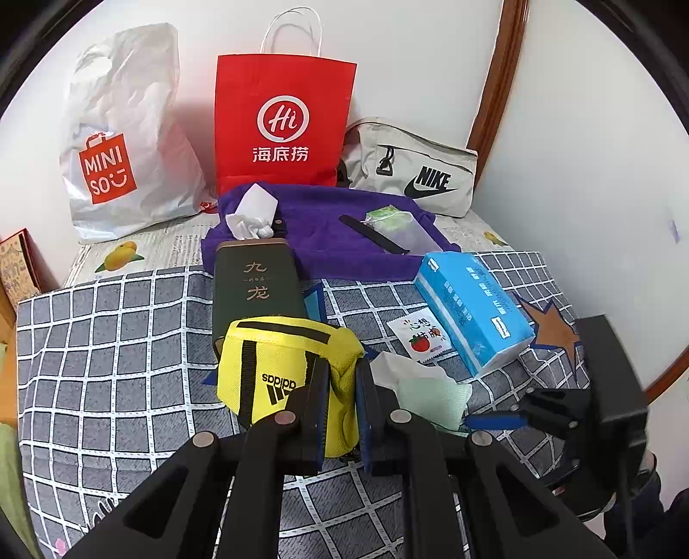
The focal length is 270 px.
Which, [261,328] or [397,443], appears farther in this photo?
[261,328]

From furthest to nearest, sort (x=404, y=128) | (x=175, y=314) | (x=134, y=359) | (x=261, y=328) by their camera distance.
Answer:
(x=404, y=128) → (x=175, y=314) → (x=134, y=359) → (x=261, y=328)

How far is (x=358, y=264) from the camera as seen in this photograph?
32.0cm

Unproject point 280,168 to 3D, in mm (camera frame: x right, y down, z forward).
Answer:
(-103, -229, 418)

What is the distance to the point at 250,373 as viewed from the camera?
4.96 inches

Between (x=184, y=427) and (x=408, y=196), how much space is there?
1.720 ft

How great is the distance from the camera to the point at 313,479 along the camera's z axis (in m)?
0.170

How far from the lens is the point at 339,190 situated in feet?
1.497

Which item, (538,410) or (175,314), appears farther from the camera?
(175,314)

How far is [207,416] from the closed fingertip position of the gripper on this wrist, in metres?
0.136

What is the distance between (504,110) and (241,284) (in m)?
0.859

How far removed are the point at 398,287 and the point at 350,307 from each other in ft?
0.272

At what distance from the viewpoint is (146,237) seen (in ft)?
1.074

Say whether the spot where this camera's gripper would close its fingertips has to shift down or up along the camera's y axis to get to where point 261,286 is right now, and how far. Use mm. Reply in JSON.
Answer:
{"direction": "up", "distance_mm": 45}

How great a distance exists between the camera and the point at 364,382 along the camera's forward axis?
9.8cm

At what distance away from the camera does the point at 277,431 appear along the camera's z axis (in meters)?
0.070

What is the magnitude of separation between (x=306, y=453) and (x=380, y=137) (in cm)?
53.7

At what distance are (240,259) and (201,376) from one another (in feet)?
0.375

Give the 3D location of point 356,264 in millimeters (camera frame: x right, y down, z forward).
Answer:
(20, -42, 320)

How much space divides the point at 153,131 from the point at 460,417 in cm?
47.7

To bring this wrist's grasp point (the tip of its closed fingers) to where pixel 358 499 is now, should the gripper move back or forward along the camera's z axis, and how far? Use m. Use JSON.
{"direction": "forward", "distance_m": 0.033}

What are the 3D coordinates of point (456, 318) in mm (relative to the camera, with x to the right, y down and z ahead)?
(132, 22, 279)

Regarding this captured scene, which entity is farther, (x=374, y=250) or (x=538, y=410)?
(x=374, y=250)

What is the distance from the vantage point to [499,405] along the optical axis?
0.240 m

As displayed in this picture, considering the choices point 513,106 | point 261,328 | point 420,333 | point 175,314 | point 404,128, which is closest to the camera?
point 261,328

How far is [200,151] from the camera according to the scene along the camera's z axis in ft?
1.329

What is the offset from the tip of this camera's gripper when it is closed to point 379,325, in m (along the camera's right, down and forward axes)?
(0.045, -0.005, 0.162)
